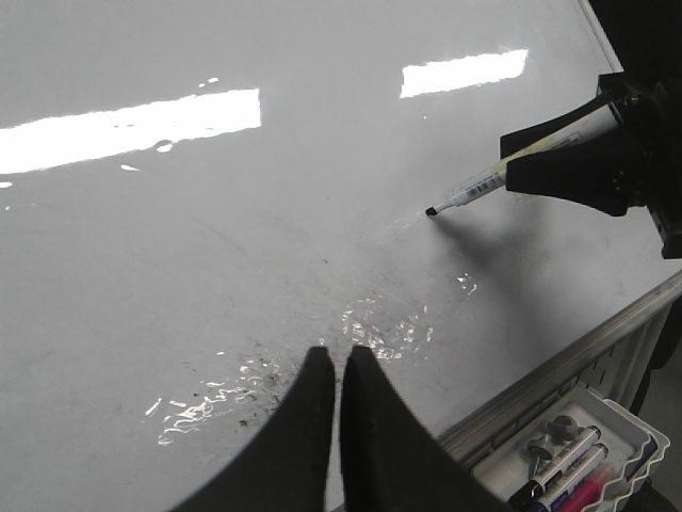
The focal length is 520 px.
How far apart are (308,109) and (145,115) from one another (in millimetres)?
104

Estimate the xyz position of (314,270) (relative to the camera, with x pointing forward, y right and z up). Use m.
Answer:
(0.313, -0.016, -0.021)

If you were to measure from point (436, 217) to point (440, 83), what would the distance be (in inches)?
4.58

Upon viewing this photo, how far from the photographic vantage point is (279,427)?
0.080m

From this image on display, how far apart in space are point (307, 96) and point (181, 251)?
136 mm

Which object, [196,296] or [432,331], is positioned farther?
[432,331]

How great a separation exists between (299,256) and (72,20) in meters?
0.171

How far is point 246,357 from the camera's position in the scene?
0.275 m

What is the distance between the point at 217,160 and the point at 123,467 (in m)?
0.160

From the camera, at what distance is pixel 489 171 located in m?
0.347

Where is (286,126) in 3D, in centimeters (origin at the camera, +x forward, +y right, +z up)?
(32.9, -3.5, 6.8)

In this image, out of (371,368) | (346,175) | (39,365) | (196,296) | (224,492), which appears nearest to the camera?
(224,492)

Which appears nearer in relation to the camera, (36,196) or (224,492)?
(224,492)

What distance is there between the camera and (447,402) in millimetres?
333

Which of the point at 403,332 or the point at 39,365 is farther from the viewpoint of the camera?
the point at 403,332

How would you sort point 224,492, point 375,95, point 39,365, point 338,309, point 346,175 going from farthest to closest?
point 375,95 → point 346,175 → point 338,309 → point 39,365 → point 224,492

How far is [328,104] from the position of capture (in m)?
0.353

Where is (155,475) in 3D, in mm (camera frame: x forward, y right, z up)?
(237, -83, -107)

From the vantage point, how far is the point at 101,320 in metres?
0.244

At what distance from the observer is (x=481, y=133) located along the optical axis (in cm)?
43.2

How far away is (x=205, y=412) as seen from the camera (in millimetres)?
256

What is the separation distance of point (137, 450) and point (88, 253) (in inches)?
3.65

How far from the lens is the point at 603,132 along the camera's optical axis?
1.061 feet
